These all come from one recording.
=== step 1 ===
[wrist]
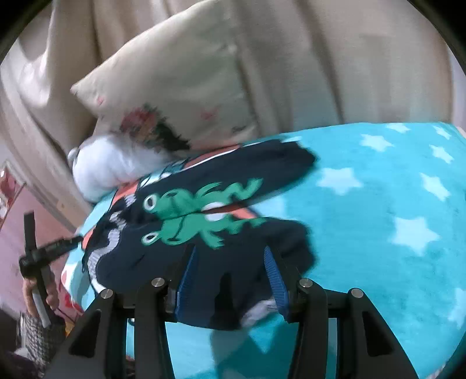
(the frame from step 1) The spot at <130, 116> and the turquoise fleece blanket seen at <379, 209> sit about 39.4 cm from each other.
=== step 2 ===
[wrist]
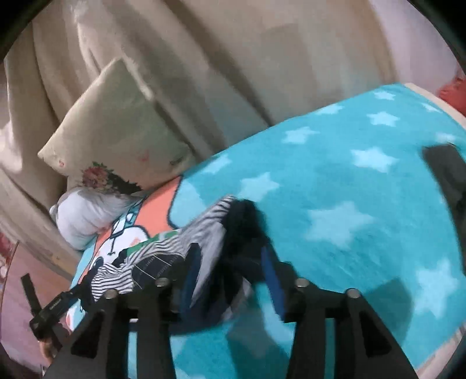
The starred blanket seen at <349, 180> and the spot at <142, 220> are 37.8 cm apart.
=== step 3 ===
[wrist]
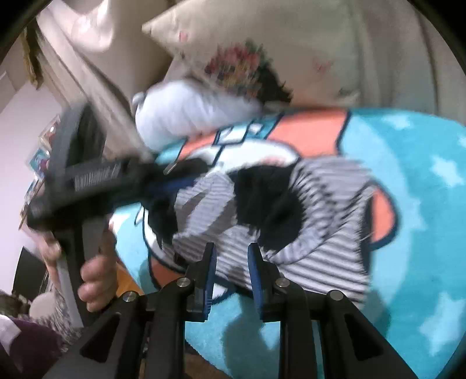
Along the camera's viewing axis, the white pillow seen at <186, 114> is 36.2 cm out.
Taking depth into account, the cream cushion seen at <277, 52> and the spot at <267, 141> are 14.2 cm apart.
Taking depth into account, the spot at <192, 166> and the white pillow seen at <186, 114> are 30.5 cm apart.
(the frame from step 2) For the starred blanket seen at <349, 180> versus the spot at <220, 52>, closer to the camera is the starred blanket seen at <349, 180>.
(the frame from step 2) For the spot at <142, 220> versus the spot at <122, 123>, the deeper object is the spot at <142, 220>.
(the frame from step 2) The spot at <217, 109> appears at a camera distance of 29.9 cm.
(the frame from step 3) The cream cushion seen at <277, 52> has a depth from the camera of 17.2 cm.
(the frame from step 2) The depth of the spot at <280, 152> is 25.0 cm.
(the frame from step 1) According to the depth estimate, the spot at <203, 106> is 25.6 cm from the camera.
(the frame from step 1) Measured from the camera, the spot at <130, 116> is 26.2 cm away.
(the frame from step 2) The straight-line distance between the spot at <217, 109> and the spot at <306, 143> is 17.2 cm.
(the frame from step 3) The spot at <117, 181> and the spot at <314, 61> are 26.0 cm apart.
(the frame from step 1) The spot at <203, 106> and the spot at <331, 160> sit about 20.9 cm from each other.
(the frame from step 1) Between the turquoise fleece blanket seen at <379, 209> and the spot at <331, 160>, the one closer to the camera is the turquoise fleece blanket seen at <379, 209>.
